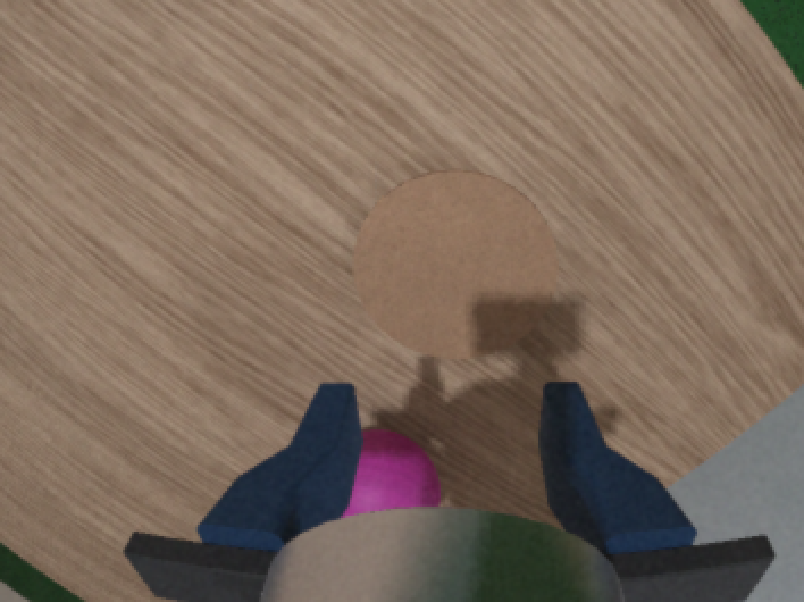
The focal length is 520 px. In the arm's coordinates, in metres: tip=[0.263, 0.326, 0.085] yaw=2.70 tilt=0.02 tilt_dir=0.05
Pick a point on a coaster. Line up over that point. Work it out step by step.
Coaster: at (455, 264)
Spot straight below the gripper: (460, 243)
Error right in the picture ≈ -0.002 m
Error up in the picture ≈ -0.010 m
Picture right, in the arm's axes = (cos(yaw), sin(yaw)) = (cos(2.70), sin(2.70)) = (-0.904, 0.427)
Picture up, in the arm's axes = (-sin(yaw), cos(yaw)) = (-0.427, -0.904)
Move = error right * picture right + error up * picture up = -0.002 * (-0.904, 0.427) + (-0.010) * (-0.427, -0.904) = (0.006, 0.008) m
Target = tip + move = (0.263, 0.326) + (0.006, 0.008) = (0.269, 0.334) m
Distance to move = sqrt(0.006^2 + 0.008^2) = 0.010 m
Lined up to begin with (within 0.02 m)? 0.010 < 0.02, so yes
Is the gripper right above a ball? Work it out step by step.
Ball: at (394, 475)
Spot straight below the gripper: (460, 243)
Error right in the picture ≈ -0.031 m
Error up in the picture ≈ -0.098 m
Picture right, in the arm's axes = (cos(yaw), sin(yaw)) = (cos(2.70), sin(2.70)) = (-0.904, 0.427)
Picture up, in the arm's axes = (-sin(yaw), cos(yaw)) = (-0.427, -0.904)
Move = error right * picture right + error up * picture up = -0.031 * (-0.904, 0.427) + (-0.098) * (-0.427, -0.904) = (0.070, 0.075) m
Target = tip + move = (0.263, 0.326) + (0.070, 0.075) = (0.333, 0.401) m
Distance to move = sqrt(0.070^2 + 0.075^2) = 0.103 m
Lined up (within 0.02 m)? 0.103 >= 0.02, so no
